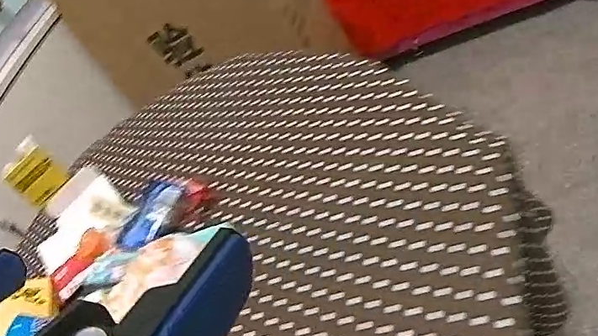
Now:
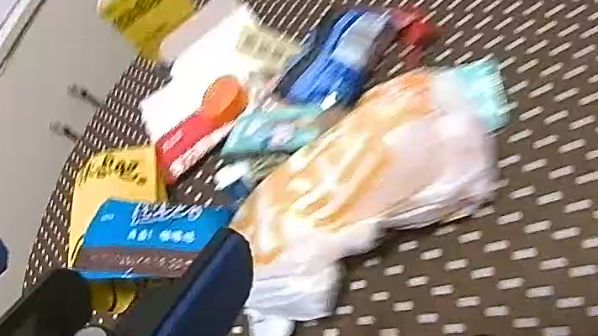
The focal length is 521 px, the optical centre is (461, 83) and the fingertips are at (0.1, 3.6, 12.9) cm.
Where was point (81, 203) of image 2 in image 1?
[2, 316]
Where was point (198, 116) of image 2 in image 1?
[76, 256]
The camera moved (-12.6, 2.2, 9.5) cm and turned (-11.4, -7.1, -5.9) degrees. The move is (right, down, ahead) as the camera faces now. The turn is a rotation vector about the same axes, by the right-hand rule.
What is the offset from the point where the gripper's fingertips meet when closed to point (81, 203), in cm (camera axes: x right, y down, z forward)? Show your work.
Match in image 1: (2, 316)
Lens distortion: too large to triangulate
Depth ~ 23.6 cm
Right of the camera ~ -22.1 cm
Down from the camera ~ 7.0 cm
From the fingertips = (right, down, depth) - fingertips = (-22.1, 7.0, 23.6) - (0.1, 3.6, 12.9) = (-22.2, 3.4, 10.7) cm
Between the fingers? no
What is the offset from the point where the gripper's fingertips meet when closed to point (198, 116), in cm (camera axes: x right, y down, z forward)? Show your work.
Match in image 1: (76, 256)
Lens distortion: too large to triangulate
Depth ~ 28.8 cm
Right of the camera ~ -16.0 cm
Down from the camera ~ 2.0 cm
From the fingertips = (right, down, depth) - fingertips = (-16.0, 2.0, 28.8) - (0.1, 3.6, 12.9) = (-16.1, -1.6, 15.9) cm
Between the fingers? no
